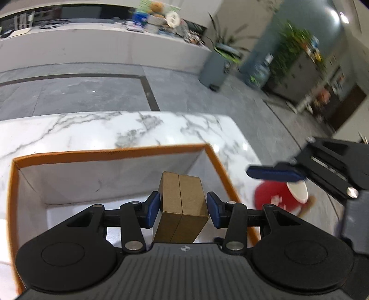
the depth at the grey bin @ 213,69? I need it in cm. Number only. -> 140.5
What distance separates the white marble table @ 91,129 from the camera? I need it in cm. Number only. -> 27.9
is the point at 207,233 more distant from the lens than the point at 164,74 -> No.
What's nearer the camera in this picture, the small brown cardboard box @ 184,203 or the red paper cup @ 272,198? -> small brown cardboard box
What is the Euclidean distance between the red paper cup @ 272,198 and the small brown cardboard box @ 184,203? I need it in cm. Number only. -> 23.4
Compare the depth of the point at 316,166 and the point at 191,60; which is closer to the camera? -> point at 316,166
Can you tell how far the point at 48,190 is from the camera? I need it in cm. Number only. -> 14.6
